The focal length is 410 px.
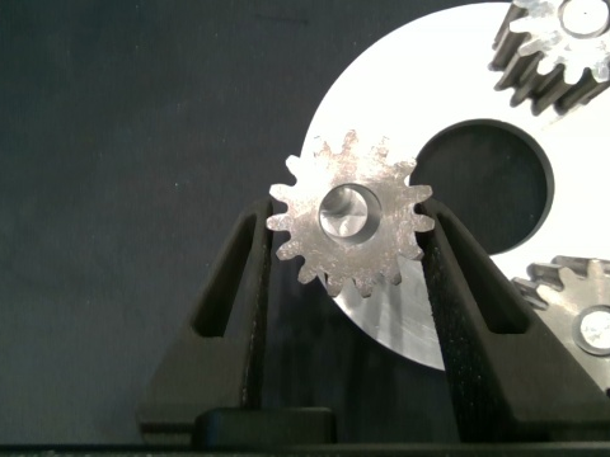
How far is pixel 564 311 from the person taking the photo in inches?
4.66

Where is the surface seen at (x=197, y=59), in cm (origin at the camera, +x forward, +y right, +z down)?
(18.6, -4.9, -7.7)

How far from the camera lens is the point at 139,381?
0.614ft

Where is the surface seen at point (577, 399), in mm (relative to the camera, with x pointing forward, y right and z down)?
(65, 43, 27)

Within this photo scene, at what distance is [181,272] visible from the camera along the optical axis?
18.4 cm

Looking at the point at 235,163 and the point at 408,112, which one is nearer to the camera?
the point at 408,112

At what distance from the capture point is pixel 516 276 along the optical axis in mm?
145

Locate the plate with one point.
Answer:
(604,127)

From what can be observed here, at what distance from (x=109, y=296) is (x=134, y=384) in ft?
0.137

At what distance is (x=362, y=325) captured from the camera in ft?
0.518

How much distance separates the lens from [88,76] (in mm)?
199

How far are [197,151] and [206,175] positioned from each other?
0.012 meters

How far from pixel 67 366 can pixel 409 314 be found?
0.162 meters

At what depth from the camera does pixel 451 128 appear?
15.7cm

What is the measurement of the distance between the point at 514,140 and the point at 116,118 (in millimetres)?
174

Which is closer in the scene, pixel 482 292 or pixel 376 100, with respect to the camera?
pixel 482 292

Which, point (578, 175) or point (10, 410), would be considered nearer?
point (578, 175)

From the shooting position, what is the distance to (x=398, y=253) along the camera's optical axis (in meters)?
0.100

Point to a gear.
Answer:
[347, 213]
